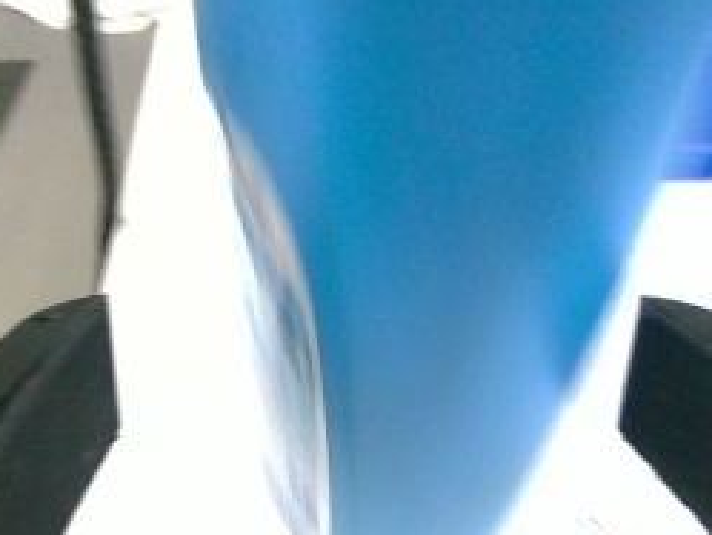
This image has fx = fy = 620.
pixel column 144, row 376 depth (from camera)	0.3 m
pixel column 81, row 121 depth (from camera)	1.4 m
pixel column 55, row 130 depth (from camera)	1.4 m
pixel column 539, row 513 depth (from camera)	0.3 m
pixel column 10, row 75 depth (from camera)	1.5 m
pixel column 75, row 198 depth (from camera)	1.3 m
